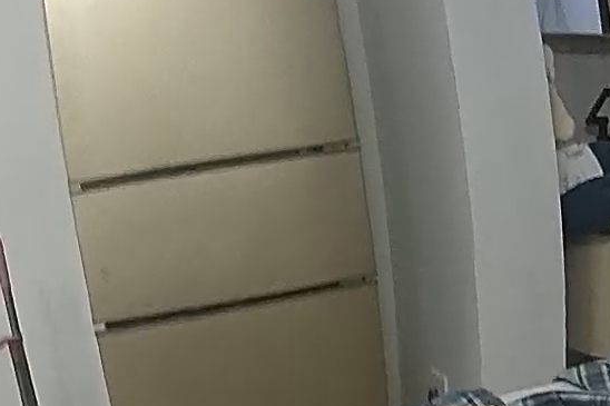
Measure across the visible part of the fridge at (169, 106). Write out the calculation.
True size ≈ 51.1 cm
Opposite edges: (60, 124), (346, 78)
Apparent size = √((346 − 60)² + (124 − 78)²) = 290 px
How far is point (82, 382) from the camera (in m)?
1.705
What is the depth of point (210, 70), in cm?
114.2
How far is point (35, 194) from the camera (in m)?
1.614
